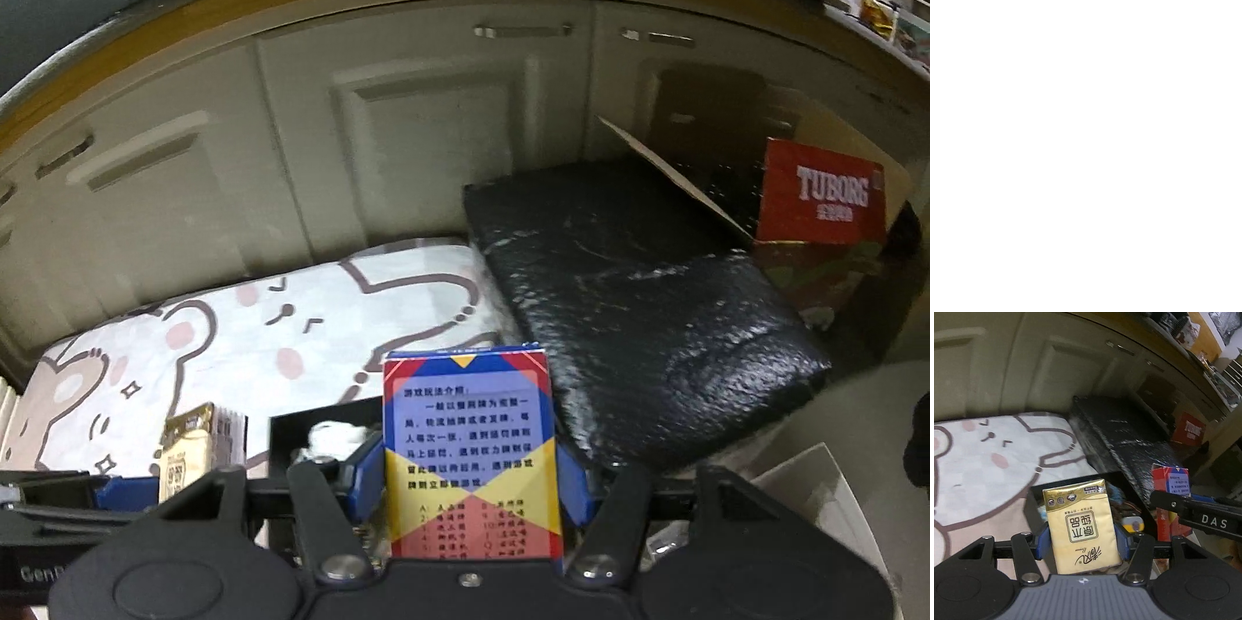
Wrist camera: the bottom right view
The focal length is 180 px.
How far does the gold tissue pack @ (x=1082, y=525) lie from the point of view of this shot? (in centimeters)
12.9 cm
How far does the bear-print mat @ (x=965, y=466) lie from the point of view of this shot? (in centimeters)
27.9 cm
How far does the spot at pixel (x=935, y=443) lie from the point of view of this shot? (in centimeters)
27.2 cm
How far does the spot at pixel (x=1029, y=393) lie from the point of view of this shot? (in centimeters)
41.2 cm
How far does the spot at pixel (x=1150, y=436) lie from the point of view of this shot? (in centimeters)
47.8 cm
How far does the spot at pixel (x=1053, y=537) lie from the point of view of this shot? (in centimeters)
12.6 cm
